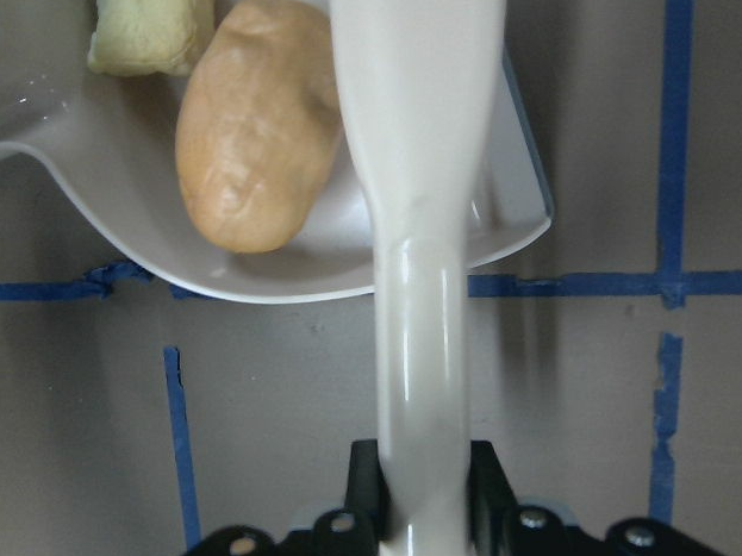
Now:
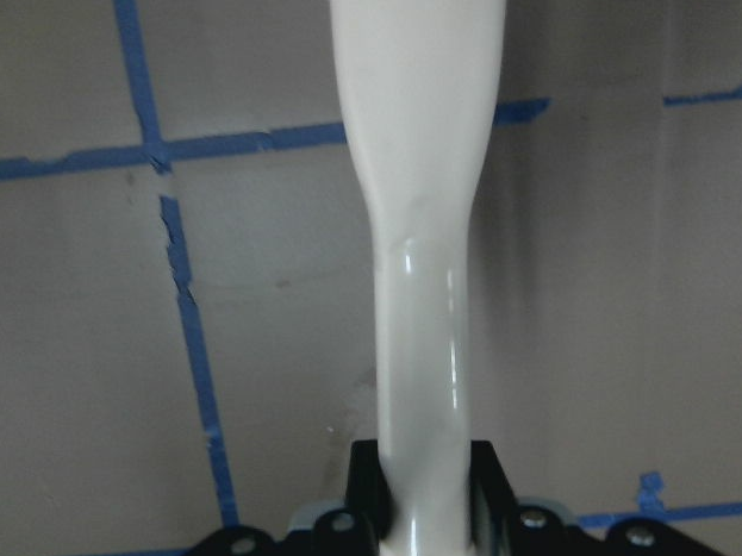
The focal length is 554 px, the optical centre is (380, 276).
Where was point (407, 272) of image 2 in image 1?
moved
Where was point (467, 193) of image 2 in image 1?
moved
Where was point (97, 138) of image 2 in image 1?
[605, 270]
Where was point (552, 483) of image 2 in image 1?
out of view
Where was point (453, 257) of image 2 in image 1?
moved
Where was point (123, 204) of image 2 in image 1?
[617, 342]
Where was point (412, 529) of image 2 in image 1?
moved
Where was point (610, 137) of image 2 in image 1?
out of view
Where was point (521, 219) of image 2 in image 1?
out of view
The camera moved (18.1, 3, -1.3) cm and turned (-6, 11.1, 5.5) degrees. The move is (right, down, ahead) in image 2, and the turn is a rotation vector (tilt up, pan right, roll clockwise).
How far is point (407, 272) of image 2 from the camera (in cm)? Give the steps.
In image 1: it moved, so can't triangulate
Estimated depth ≈ 14.1 cm
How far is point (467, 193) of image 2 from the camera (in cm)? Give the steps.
In image 1: it moved, so can't triangulate
Estimated depth ≈ 14.2 cm
